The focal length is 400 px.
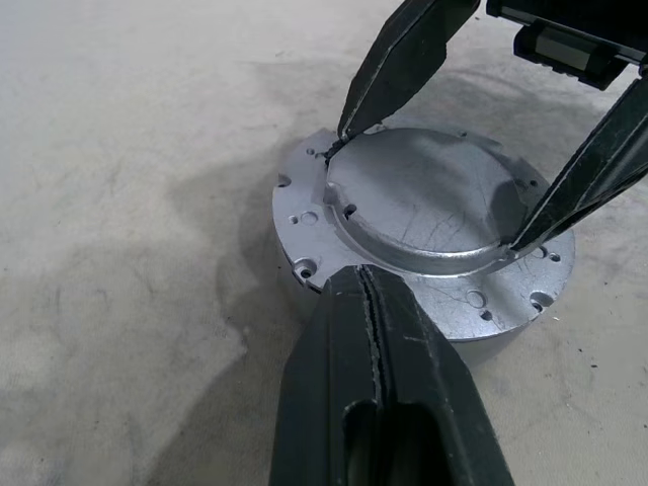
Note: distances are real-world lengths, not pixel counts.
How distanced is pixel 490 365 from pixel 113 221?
147 mm

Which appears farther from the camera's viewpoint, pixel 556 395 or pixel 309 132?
pixel 309 132

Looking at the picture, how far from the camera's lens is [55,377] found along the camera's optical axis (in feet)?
0.38

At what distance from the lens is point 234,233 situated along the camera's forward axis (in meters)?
0.15

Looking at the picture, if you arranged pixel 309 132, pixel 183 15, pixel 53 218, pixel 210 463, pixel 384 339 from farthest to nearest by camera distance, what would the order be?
pixel 183 15, pixel 309 132, pixel 53 218, pixel 210 463, pixel 384 339

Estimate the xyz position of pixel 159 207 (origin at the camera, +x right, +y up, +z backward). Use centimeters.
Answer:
(-6.8, 1.6, -15.9)

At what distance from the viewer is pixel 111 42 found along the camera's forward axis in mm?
250

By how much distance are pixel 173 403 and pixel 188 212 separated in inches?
2.97

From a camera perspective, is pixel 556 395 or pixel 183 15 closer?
pixel 556 395

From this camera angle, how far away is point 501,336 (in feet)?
0.34

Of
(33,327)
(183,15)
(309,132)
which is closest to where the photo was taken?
(33,327)

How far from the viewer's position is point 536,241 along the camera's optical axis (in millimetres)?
107

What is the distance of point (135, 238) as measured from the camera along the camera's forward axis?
148 millimetres

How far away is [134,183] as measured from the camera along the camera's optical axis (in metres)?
0.17

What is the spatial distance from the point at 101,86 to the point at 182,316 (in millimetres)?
163

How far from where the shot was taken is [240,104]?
0.675 feet

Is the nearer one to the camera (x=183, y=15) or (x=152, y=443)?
(x=152, y=443)

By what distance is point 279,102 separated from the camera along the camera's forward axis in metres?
0.21

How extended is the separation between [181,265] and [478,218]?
101 millimetres

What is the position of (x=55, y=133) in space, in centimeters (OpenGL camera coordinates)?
(-13.3, 5.6, -18.9)

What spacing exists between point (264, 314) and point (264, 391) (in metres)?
0.03

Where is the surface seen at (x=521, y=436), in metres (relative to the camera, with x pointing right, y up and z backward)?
(0.055, -0.053, -0.109)
